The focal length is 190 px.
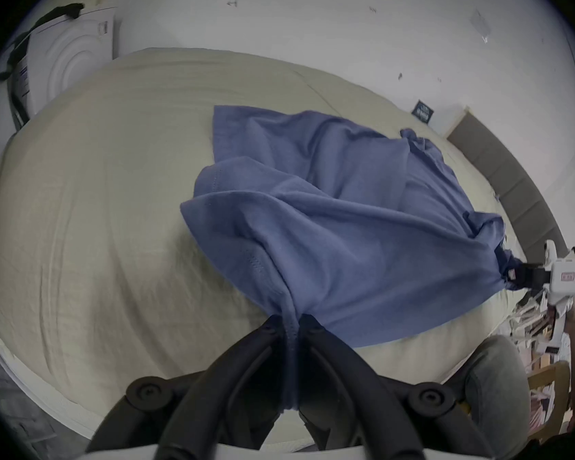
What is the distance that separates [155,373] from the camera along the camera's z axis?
0.246 feet

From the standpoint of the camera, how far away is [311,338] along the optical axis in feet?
0.256

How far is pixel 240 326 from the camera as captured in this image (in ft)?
0.351

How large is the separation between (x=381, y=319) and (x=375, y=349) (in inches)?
1.03

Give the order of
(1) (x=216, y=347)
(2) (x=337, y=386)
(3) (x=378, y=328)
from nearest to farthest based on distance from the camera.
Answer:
(2) (x=337, y=386) < (1) (x=216, y=347) < (3) (x=378, y=328)

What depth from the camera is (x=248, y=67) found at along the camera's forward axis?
41.1 cm

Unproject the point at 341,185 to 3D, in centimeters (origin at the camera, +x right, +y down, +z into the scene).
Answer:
(5.8, -4.9, 20.3)

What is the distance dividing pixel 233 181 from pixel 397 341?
19.3 centimetres

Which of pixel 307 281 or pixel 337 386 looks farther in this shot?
pixel 307 281

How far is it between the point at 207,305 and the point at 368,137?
32.5 cm

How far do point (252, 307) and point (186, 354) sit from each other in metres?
0.052

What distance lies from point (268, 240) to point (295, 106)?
0.970 ft

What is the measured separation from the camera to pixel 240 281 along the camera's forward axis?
11.6 cm

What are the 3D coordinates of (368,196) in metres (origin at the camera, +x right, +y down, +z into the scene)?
(0.092, -0.039, 0.205)

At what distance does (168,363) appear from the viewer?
0.265ft

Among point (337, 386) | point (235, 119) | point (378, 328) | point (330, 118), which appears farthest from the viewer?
point (330, 118)

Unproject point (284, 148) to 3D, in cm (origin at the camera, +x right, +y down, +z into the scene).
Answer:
(-0.4, -9.2, 20.7)

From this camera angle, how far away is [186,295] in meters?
0.107

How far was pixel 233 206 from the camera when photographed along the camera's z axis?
0.384 feet

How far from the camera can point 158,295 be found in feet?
0.330

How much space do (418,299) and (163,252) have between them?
21.1cm

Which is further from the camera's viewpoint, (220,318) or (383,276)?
(383,276)

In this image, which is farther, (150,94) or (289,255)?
(150,94)
